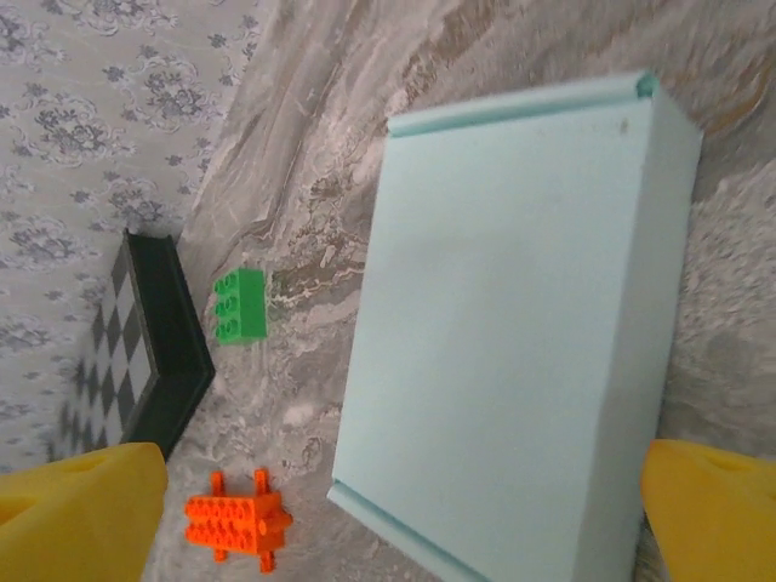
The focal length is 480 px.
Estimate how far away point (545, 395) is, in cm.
13.1
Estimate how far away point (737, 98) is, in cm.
14.2
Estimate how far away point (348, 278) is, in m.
0.267
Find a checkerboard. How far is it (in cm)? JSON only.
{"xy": [117, 370], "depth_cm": 42.6}
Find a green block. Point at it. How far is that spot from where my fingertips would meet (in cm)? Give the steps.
Where the fingertips would meet: at (400, 470), depth ≈ 9.3 cm
Green block: at (240, 312), depth ≈ 31.6 cm
Ahead = object depth - fingertip depth = 31.6 - 9.3 = 22.3 cm
Right of the fingertips ≈ -10.3 cm
Down from the fingertips ≈ -2.1 cm
Total distance = √(ahead² + right² + down²) = √(22.3² + (-10.3)² + (-2.1)²) = 24.7 cm
